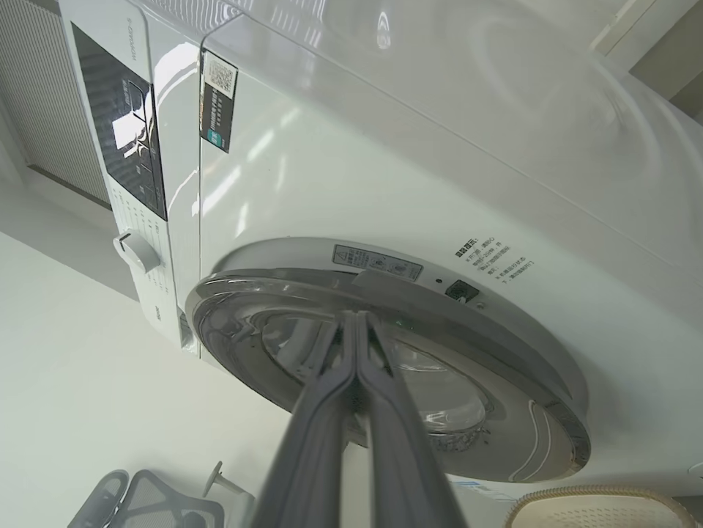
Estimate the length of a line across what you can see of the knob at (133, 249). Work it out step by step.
True size ~ 5.6 cm
Endpoints: (119, 235), (152, 268)
Apparent size = sqrt((152 - 119)**2 + (268 - 235)**2) = 47 px
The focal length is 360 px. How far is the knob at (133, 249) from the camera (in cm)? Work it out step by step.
Depth = focal length * true size / apparent size = 360 * 5.6 / 47 = 42.9 cm
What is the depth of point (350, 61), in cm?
26.7
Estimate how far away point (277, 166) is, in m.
0.27
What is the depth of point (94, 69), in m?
0.28
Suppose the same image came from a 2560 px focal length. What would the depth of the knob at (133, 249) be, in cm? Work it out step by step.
Depth = focal length * true size / apparent size = 2560 * 5.6 / 47 = 305.0 cm
